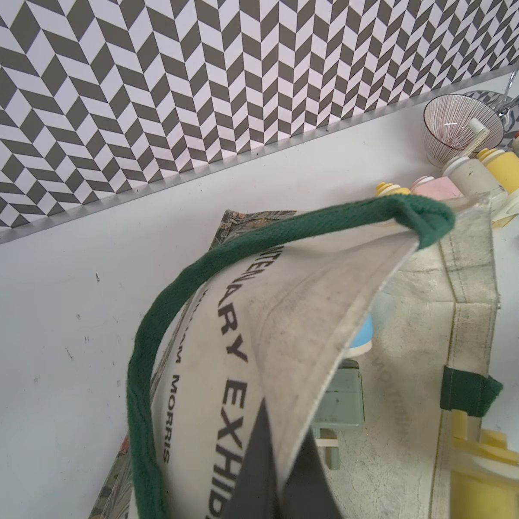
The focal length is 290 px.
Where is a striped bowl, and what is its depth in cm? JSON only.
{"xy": [450, 110], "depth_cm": 50.7}
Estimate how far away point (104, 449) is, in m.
0.32
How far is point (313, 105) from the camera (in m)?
0.51
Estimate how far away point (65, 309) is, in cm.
39.0
